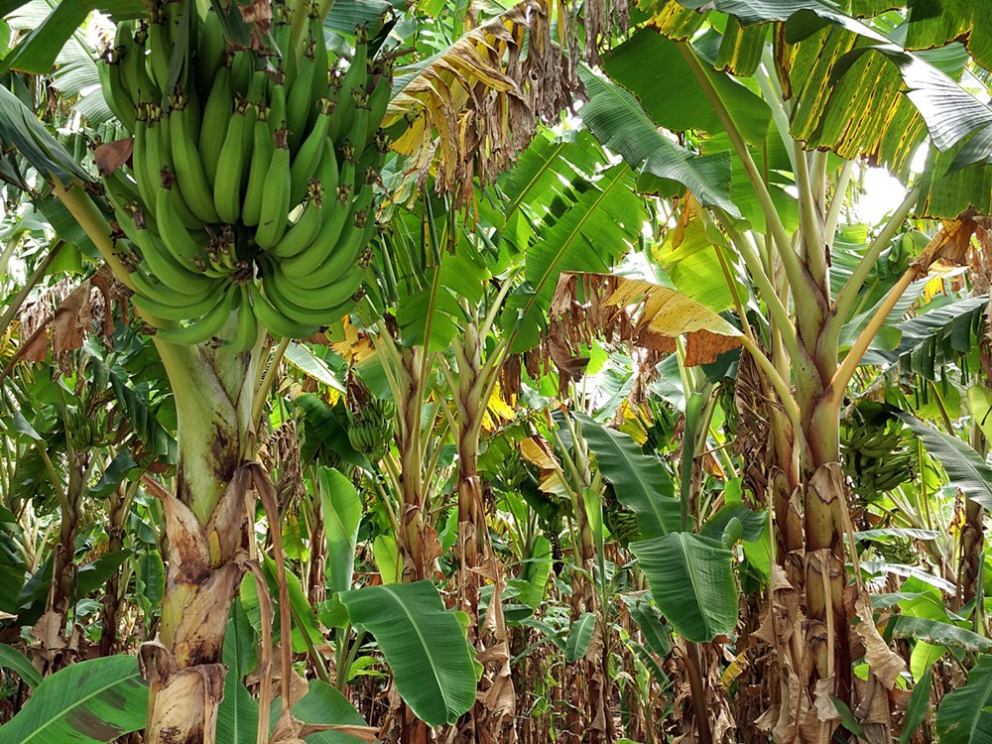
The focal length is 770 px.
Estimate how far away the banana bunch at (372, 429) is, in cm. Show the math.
Opposite edges: (373, 396), (373, 462)
Physical span ~ 31.3 cm
Apparent span = 462 - 396 = 66 px
Depth = focal length * physical span / apparent span = 770 * 31.3 / 66 = 365.2 cm
